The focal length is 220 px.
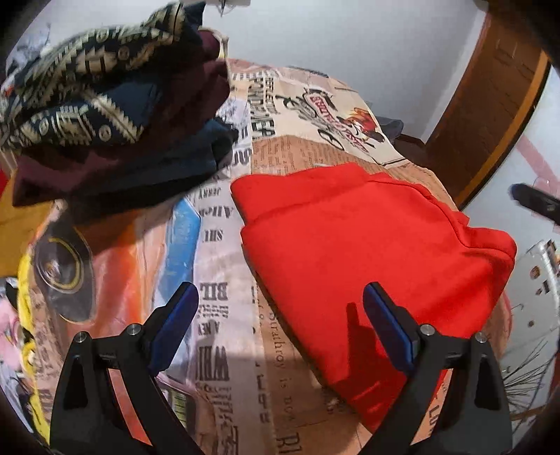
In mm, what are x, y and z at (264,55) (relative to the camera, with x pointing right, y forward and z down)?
(-99, 1029, -1059)

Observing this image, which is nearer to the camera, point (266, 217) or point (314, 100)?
point (266, 217)

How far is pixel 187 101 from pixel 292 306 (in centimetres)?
20.5

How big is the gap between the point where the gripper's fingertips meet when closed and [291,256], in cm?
3.7

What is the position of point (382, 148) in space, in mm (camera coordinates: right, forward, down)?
(275, 507, -209)

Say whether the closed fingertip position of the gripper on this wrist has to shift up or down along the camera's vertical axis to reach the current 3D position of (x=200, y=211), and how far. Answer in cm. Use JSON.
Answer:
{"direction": "up", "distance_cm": 5.2}

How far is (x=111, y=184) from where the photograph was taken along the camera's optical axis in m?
0.183

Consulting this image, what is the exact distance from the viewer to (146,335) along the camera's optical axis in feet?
0.202

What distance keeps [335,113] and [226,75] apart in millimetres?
435

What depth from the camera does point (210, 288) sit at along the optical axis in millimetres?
188

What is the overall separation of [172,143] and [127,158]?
0.050 m

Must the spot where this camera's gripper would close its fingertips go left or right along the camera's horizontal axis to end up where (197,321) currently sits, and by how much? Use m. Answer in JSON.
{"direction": "left", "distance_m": 0.072}

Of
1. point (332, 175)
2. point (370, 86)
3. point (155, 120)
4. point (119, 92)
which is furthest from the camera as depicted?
point (370, 86)

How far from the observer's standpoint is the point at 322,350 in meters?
0.123

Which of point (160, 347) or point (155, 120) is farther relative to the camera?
point (155, 120)

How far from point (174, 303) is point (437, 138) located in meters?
2.351

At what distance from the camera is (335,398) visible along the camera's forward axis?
4.83 inches

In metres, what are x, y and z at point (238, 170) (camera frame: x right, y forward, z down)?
(-0.061, 0.296, -0.079)

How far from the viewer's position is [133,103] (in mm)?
121

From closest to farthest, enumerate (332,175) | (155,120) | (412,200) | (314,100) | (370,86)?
1. (155,120)
2. (412,200)
3. (332,175)
4. (314,100)
5. (370,86)

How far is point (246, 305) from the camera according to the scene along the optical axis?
0.183 metres

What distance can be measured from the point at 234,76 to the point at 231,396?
2.243 ft

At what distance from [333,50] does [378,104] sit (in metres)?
0.644

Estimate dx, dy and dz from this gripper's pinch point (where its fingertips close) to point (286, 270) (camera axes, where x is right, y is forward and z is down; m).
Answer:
(0.005, 0.028, -0.001)

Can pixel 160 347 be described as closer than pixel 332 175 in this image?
Yes

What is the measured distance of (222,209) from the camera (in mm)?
245

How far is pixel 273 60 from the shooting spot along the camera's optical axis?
1.066 m
